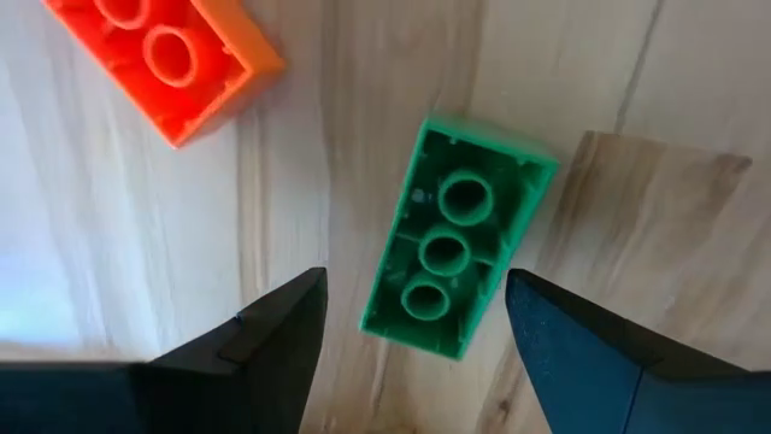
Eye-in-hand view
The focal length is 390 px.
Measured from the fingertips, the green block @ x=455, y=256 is 13 millimeters away.
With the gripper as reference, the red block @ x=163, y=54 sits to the left.
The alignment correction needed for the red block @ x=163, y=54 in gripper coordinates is 65 millimeters left and 61 millimeters up.
